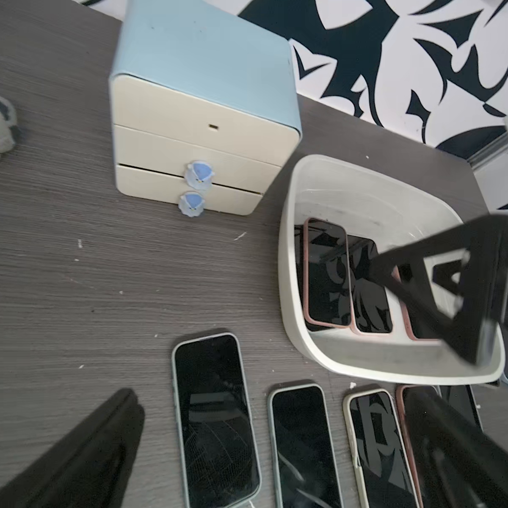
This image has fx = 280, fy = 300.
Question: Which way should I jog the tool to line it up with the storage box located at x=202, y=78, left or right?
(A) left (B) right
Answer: A

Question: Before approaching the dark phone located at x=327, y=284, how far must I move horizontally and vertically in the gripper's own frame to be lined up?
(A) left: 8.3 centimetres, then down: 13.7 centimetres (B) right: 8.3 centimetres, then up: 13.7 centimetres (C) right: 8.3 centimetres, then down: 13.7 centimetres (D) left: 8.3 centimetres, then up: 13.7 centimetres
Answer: C

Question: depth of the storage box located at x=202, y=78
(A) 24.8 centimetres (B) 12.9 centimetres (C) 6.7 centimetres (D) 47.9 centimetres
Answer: A

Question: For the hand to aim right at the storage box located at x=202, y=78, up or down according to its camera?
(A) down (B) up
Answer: B

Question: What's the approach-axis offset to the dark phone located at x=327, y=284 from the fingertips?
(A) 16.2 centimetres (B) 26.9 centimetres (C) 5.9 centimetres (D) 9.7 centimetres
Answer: B

